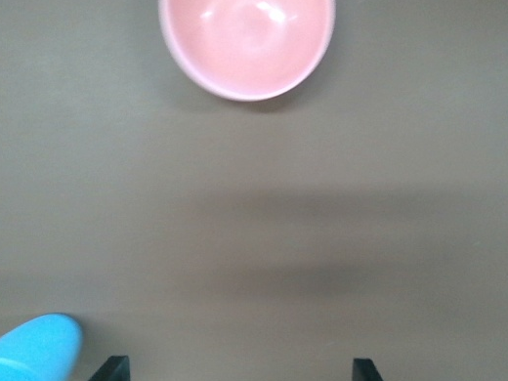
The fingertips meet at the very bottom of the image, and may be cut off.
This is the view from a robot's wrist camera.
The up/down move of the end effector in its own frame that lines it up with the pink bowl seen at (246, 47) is 205 millimetres up.
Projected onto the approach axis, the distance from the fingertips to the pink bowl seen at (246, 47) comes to 208 millimetres.
